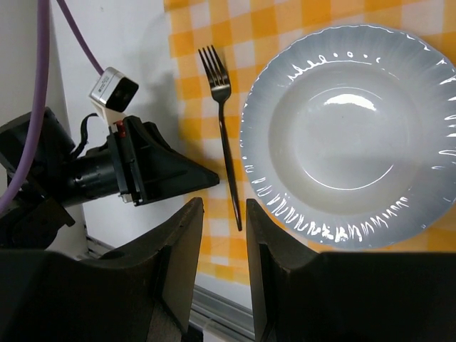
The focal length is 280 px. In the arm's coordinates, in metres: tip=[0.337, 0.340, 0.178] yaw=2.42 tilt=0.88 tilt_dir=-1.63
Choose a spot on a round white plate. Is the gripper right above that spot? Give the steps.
Round white plate: at (349, 120)
Where the gripper would land: (322, 162)
Offset right in the image ≈ 0.021 m
Offset up in the image ≈ 0.040 m
Image right, in the arm's axes = (cos(yaw), sin(yaw)) = (cos(2.42), sin(2.42)) = (-0.751, 0.661)
Image up, in the arm's axes = (-sin(yaw), cos(yaw)) = (-0.661, -0.751)
Move = offset right * image right + offset up * image up = 0.021 * (-0.751, 0.661) + 0.040 * (-0.661, -0.751) = (-0.042, -0.016) m
New position = tip + move = (0.337, 0.340) + (-0.042, -0.016) = (0.295, 0.324) m
Length of the move = sqrt((-0.042)^2 + (-0.016)^2) = 0.045 m
Lined up (within 0.02 m)? 0.045 >= 0.02, so no
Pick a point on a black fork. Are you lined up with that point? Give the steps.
Black fork: at (216, 71)
Where the gripper would land: (322, 162)
Offset right in the image ≈ -0.122 m
Offset up in the image ≈ 0.090 m
Image right, in the arm's axes = (cos(yaw), sin(yaw)) = (cos(2.42), sin(2.42)) = (-0.751, 0.661)
Image up, in the arm's axes = (-sin(yaw), cos(yaw)) = (-0.661, -0.751)
Move = offset right * image right + offset up * image up = -0.122 * (-0.751, 0.661) + 0.090 * (-0.661, -0.751) = (0.032, -0.148) m
New position = tip + move = (0.337, 0.340) + (0.032, -0.148) = (0.369, 0.192) m
Length of the move = sqrt(0.032^2 + (-0.148)^2) = 0.151 m
Lined up (within 0.02 m)? 0.151 >= 0.02, so no
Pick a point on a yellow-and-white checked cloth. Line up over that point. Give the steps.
Yellow-and-white checked cloth: at (249, 30)
Where the gripper would land: (322, 162)
Offset right in the image ≈ -0.080 m
Offset up in the image ≈ 0.126 m
Image right, in the arm's axes = (cos(yaw), sin(yaw)) = (cos(2.42), sin(2.42)) = (-0.751, 0.661)
Image up, in the arm's axes = (-sin(yaw), cos(yaw)) = (-0.661, -0.751)
Move = offset right * image right + offset up * image up = -0.080 * (-0.751, 0.661) + 0.126 * (-0.661, -0.751) = (-0.023, -0.148) m
New position = tip + move = (0.337, 0.340) + (-0.023, -0.148) = (0.314, 0.192) m
Length of the move = sqrt((-0.023)^2 + (-0.148)^2) = 0.150 m
Lined up to begin with (within 0.02 m)? 0.150 >= 0.02, so no
